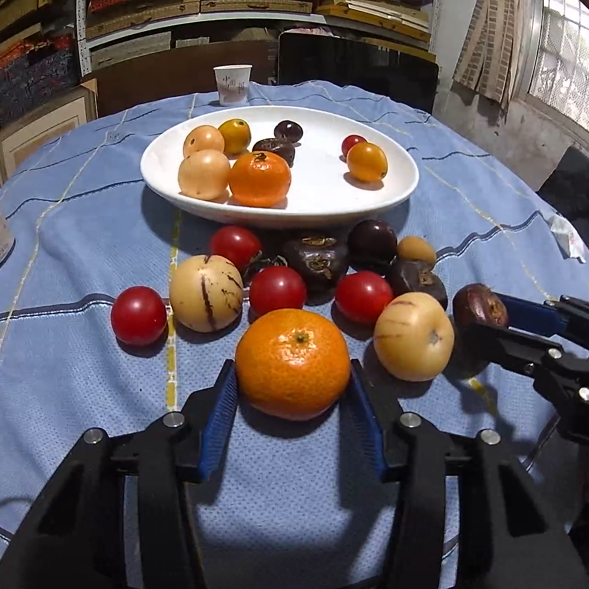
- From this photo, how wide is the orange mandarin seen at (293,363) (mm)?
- 47 mm
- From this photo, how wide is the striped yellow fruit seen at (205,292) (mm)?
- 38 mm
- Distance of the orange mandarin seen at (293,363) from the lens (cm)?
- 9.7 cm
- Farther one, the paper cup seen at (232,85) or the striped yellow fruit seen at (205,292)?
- the paper cup
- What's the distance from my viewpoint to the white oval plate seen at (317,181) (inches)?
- 9.2 in
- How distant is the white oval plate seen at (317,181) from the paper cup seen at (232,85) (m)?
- 0.357 m
